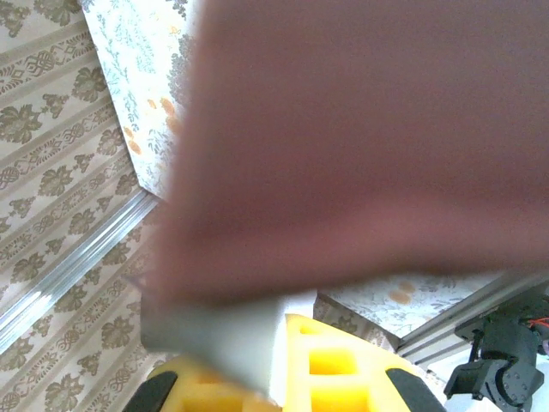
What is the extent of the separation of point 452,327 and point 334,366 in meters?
0.61

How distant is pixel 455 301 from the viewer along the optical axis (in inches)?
20.67

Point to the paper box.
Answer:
(360, 146)

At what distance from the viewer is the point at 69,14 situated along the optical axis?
1.653 feet

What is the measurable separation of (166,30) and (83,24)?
19.2cm

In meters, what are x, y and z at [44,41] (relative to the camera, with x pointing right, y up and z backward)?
(-0.347, 0.244, -0.493)

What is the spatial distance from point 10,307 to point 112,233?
0.802 feet

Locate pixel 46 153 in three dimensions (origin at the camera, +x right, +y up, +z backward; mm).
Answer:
(-408, 93, -587)

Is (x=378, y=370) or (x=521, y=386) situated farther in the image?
(x=521, y=386)

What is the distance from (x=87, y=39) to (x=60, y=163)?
22.9 cm

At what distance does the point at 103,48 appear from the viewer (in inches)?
21.23

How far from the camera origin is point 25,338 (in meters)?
0.68

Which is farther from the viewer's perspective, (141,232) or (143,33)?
(141,232)

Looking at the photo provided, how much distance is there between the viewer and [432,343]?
64.7 centimetres

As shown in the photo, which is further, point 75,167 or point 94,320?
point 94,320

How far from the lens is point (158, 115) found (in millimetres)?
590

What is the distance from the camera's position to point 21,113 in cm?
51.5

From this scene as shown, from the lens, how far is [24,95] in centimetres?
50.6
